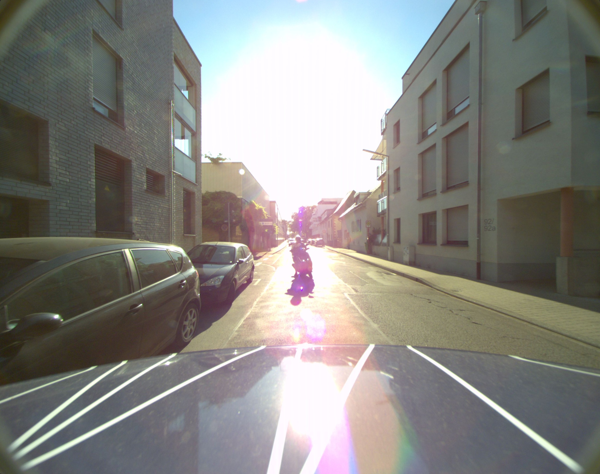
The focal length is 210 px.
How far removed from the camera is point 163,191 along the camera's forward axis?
7994mm

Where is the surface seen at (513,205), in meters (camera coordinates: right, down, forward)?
(6.29, -1.00, 6.24)

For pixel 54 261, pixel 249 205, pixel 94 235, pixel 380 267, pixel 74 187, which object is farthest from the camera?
pixel 249 205

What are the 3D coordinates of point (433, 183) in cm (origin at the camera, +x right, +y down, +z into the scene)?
(636, -269, 1012)

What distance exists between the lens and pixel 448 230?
29.9 ft

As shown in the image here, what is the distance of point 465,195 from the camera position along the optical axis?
795cm

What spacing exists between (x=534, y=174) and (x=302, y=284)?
7668 millimetres

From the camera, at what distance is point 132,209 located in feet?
21.5

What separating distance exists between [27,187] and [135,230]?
2.59m

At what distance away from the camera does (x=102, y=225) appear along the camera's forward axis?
572 centimetres

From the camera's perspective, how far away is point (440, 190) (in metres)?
9.32

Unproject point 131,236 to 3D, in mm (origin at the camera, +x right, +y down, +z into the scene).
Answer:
(-5220, -88, 6467)

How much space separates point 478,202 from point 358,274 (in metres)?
5.79

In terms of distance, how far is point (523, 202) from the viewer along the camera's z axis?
5.97m

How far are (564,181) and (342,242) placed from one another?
27.1 meters

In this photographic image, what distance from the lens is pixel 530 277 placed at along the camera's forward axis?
677cm

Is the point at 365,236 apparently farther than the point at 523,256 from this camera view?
Yes

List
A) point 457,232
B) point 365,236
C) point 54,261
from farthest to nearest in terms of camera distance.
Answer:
point 365,236 → point 457,232 → point 54,261

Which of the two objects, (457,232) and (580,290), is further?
(457,232)

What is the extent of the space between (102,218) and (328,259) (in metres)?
15.8

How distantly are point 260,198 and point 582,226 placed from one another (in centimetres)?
2728

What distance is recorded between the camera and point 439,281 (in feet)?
28.8

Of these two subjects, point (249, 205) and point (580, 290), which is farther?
point (249, 205)
